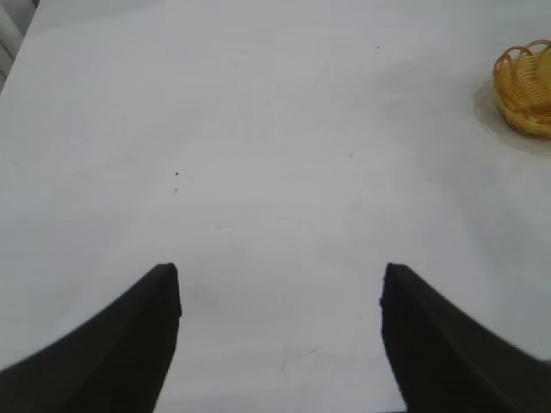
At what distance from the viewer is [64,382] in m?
0.067

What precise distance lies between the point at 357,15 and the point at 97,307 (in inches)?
18.07

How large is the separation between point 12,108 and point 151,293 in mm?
472

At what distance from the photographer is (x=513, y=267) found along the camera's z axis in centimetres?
37.0

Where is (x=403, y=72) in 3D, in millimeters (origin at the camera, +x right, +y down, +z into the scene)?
(140, -141, 514)

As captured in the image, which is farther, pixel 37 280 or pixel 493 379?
pixel 37 280

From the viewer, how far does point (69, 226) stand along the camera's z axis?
396 mm

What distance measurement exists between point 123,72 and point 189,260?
25.9 centimetres

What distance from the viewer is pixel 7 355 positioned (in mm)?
332

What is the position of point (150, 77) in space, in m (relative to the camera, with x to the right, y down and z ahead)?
(-0.149, -0.134, 0.507)

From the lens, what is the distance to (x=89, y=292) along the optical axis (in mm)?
361

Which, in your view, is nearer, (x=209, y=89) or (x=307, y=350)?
(x=307, y=350)

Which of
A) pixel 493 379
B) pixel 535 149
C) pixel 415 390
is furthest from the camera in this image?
pixel 535 149

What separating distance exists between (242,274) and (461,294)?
0.177 metres

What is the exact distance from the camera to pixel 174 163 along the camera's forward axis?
43.6cm

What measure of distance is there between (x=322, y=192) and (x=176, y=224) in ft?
0.447

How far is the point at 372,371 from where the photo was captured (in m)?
0.326

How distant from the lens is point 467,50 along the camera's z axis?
0.536 m

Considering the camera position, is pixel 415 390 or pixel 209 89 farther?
pixel 209 89

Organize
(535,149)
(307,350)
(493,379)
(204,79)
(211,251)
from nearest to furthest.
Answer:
1. (493,379)
2. (307,350)
3. (211,251)
4. (535,149)
5. (204,79)

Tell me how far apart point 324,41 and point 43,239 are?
1.241ft

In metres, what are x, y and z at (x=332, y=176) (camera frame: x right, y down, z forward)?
(0.050, -0.018, 0.427)

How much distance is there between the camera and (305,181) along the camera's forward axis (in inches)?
16.70
